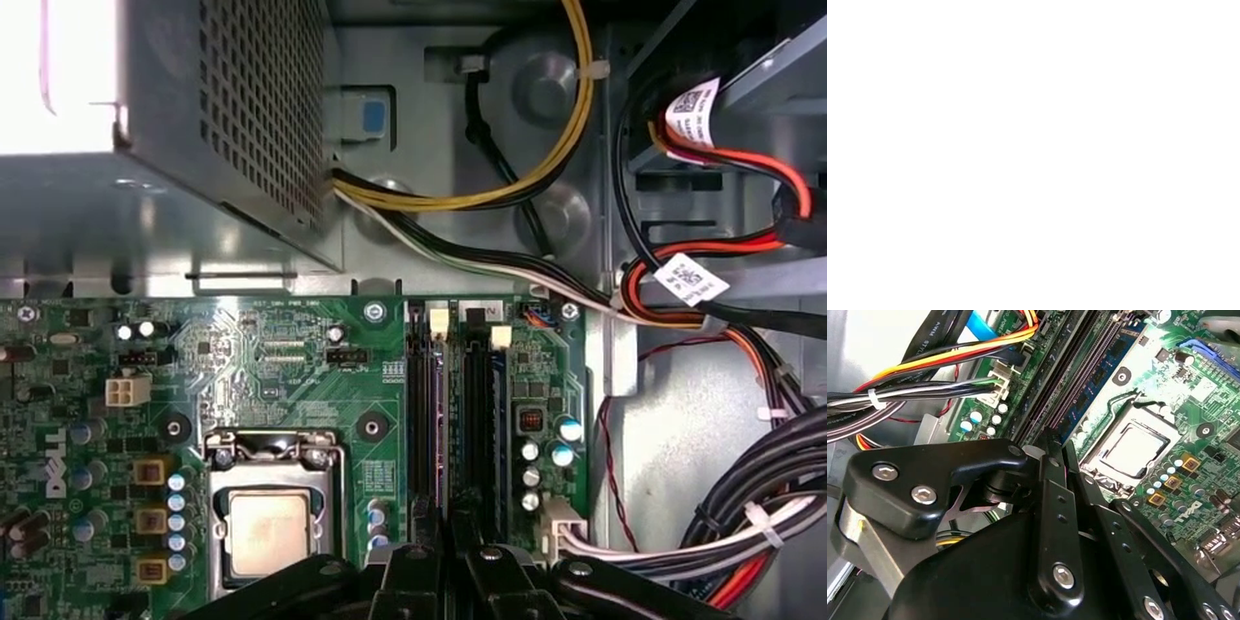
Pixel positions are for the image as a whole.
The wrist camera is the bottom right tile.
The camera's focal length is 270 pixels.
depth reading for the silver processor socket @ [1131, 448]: 18.7 cm.
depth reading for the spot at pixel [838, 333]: 17.0 cm.
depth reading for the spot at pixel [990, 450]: 11.0 cm.
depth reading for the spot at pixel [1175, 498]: 21.7 cm.
